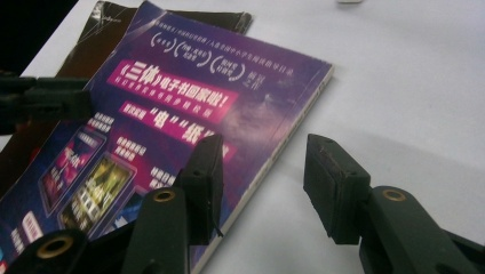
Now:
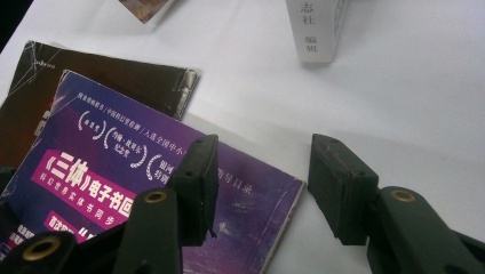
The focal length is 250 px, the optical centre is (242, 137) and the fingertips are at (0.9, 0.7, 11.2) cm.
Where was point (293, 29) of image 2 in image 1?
out of view
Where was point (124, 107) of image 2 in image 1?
[193, 28]
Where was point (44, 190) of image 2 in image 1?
[118, 89]
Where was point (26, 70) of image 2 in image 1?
[95, 24]
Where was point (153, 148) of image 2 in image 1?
[217, 52]
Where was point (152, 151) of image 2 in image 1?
[216, 54]
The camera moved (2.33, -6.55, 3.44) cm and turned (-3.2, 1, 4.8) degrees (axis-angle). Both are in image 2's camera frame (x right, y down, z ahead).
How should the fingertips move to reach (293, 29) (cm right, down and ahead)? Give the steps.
Match in image 1: out of view, so can't triangulate
Estimated depth ≈ 10.1 cm
Right of the camera = (x − centre x) × depth ÷ focal length = (293 − 242) × 10.1 ÷ 250 = 2.1 cm
Down from the camera = (y − centre y) × depth ÷ focal length = (29 − 137) × 10.1 ÷ 250 = -4.4 cm
Offset = (right, down, depth) − fingertips = (2.1, -4.4, 10.1) − (0.9, 0.7, 11.2) = (1.2, -5.1, -1.1) cm
Would the fingertips close on that exact spot? no
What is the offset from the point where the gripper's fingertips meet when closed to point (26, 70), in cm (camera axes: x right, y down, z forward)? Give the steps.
Match in image 1: (95, 24)
Lens distortion: small
With the camera's turn undone = (95, 24) rotated by (3.2, -1, -4.8) degrees = (75, 19)
Disparity in y = 19 − 70 = -51 px
Pixels from centre = 19 − 137 = -118 px
Depth = (focal length × move down − pixels from centre × move ahead) ÷ disparity = (250 × (-6.55) − (-118) × 3.44) ÷ (-51) = (-1637.5 − (-405.92)) ÷ (-51) = -1231.58 ÷ (-51) = 24.1 cm
Right of the camera ≈ -21.0 cm
Down from the camera ≈ -6.6 cm
Offset = (right, down, depth) − fingertips = (-21.0, -6.6, 24.1) − (0.9, 0.7, 11.2) = (-21.9, -7.3, 12.9) cm
Would the fingertips close on that exact spot? no
